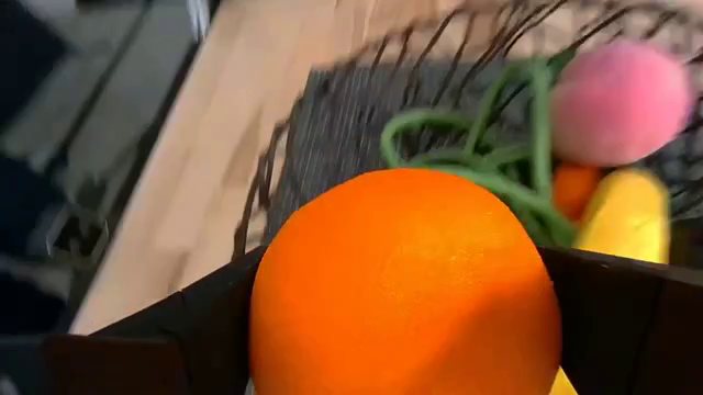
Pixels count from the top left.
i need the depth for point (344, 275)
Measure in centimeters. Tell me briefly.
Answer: Point (344, 275) appears at a camera distance of 7.1 centimetres.
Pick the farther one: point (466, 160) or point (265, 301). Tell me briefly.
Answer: For point (466, 160) versus point (265, 301), the deeper object is point (466, 160).
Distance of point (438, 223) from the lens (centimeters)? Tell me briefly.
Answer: The estimated depth of point (438, 223) from the camera is 7.6 centimetres.
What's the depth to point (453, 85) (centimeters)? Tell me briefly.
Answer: Point (453, 85) has a depth from the camera of 29.4 centimetres.
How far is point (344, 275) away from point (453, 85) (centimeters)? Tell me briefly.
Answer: The vector from point (344, 275) to point (453, 85) has a length of 26.1 centimetres.
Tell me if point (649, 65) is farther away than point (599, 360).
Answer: yes
